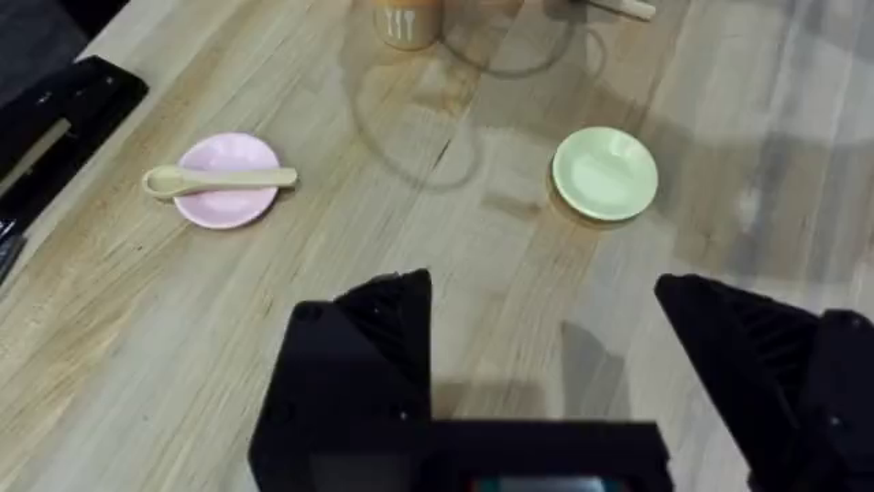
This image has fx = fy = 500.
check: width of the pale yellow plate at 605,172 < 0.04 m? Return a boolean.
=> false
Give the depth of the pale yellow plate at 605,172 relative to the camera. I need it in m.
=> Approximately 0.385 m.
Distance of the spoon at 171,182 from the lens, in m?
=> About 0.363 m from the camera.
Range to the small pink plate at 228,151, in m?
=> Close to 0.381 m.
how far the pale yellow plate at 605,172 from the small pink plate at 228,151
I need it in m.
=> Looks like 0.291 m.
